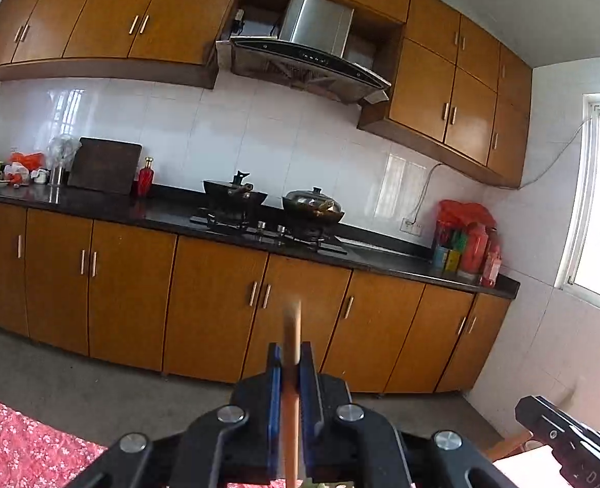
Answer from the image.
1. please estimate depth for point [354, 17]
approximately 149.2 cm
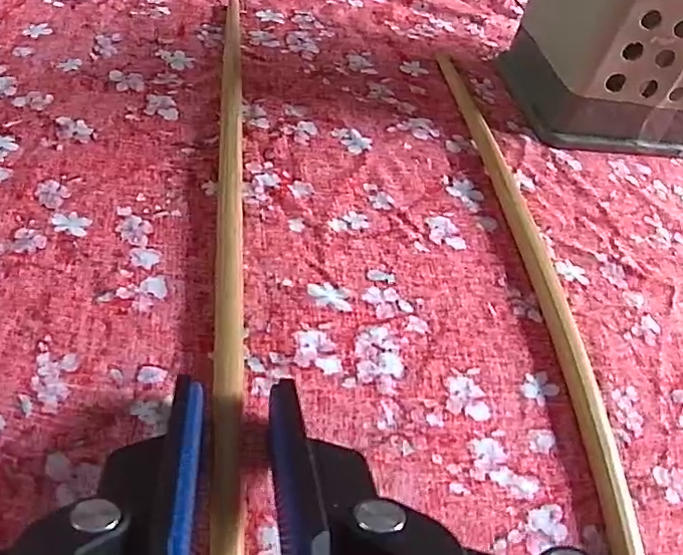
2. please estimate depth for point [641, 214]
approximately 21.1 cm
